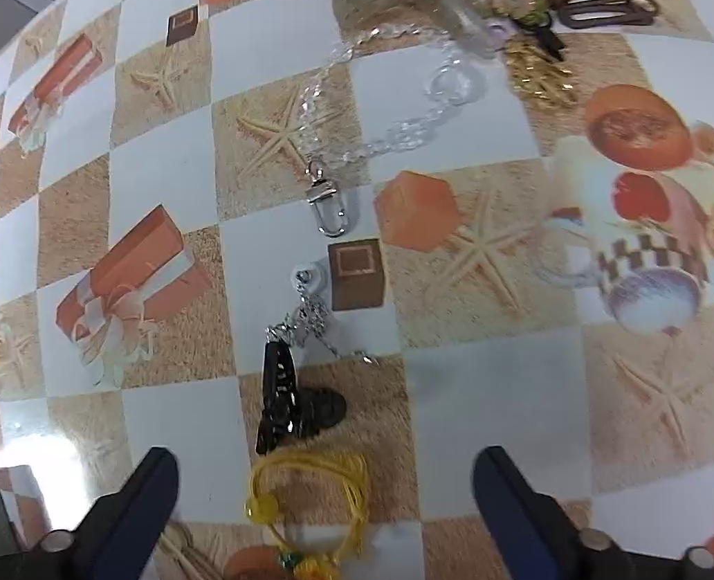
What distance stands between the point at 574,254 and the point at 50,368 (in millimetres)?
261

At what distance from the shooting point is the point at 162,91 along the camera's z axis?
0.191 meters

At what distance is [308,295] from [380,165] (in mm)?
58

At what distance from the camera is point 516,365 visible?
0.141 metres

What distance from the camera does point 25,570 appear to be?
0.045 m

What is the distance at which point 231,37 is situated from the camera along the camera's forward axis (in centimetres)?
18.5

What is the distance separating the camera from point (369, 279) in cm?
15.6

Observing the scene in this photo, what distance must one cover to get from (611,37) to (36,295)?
1.087 ft

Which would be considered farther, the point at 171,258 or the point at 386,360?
the point at 171,258

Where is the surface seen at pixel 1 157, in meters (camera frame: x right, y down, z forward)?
(-0.261, -0.111, 0.227)

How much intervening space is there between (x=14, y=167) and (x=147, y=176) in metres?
0.145

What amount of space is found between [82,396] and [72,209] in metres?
0.105

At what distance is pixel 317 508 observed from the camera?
0.492 feet

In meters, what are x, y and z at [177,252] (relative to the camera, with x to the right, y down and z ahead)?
(-0.079, -0.018, 0.177)

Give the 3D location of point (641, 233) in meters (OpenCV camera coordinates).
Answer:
(0.108, -0.025, 0.135)

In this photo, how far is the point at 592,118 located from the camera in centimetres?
14.4

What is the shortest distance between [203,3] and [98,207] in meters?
0.131

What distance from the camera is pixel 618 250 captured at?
0.137m

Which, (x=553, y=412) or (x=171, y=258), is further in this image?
(x=171, y=258)

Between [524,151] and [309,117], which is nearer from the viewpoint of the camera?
[524,151]

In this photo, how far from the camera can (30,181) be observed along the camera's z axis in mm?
212
